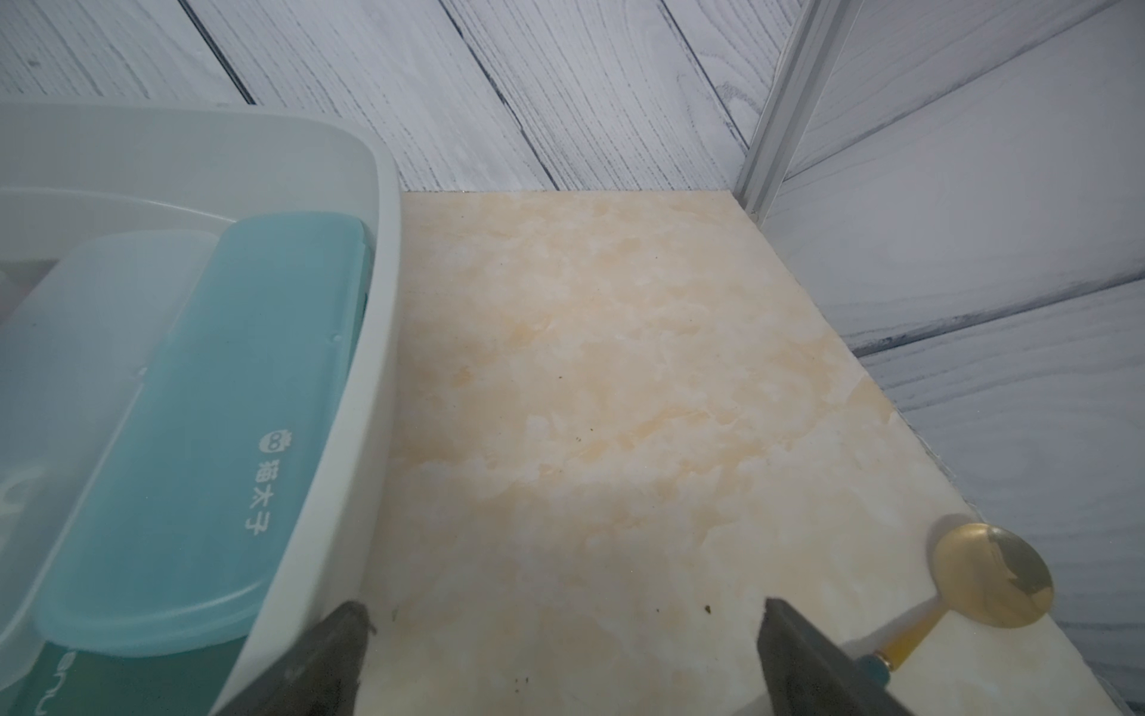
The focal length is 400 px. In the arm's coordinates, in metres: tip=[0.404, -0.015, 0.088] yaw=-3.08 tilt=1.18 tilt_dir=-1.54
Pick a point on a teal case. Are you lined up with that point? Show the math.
Teal case: at (204, 434)
Where the gripper would land if it went straight down: (552, 656)
Offset right in the image ≈ -0.131 m
Offset up in the image ≈ 0.055 m
Image right, in the arm's axes = (cos(yaw), sin(yaw)) = (cos(-3.08), sin(-3.08)) = (-0.998, -0.062)
Image up, in the arm's axes = (-sin(yaw), cos(yaw)) = (0.062, -0.998)
Move = offset right · image right + offset up · image up = -0.131 · (-0.998, -0.062) + 0.055 · (0.062, -0.998) = (0.134, -0.047) m
Target = tip + move = (0.404, -0.015) + (0.134, -0.047) = (0.538, -0.062) m
Length of the move = √(0.134² + (-0.047)²) = 0.142 m
Lined up (within 0.02 m)? 0.142 ≥ 0.02, so no
